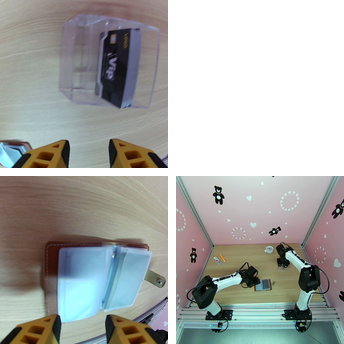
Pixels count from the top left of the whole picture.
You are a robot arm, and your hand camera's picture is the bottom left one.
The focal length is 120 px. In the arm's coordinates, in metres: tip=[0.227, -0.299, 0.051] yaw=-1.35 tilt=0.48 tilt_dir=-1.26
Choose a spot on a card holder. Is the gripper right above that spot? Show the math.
Card holder: pixel (91, 281)
Where the gripper would land: (68, 297)
Offset right in the picture: about 0.026 m
Offset up in the picture: about 0.014 m
Picture right, in the arm's axes = (cos(yaw), sin(yaw)) = (cos(-1.35), sin(-1.35)) = (0.219, -0.976)
Picture up, in the arm's axes = (-sin(yaw), cos(yaw)) = (0.976, 0.219)
Move = offset right * picture right + offset up * picture up = 0.026 * (0.219, -0.976) + 0.014 * (0.976, 0.219) = (0.019, -0.022) m
Goal = tip + move = (0.227, -0.299) + (0.019, -0.022) = (0.246, -0.321) m
Distance to move = sqrt(0.019^2 + (-0.022)^2) = 0.029 m
Lined up (within 0.02 m)? 0.029 >= 0.02, so no
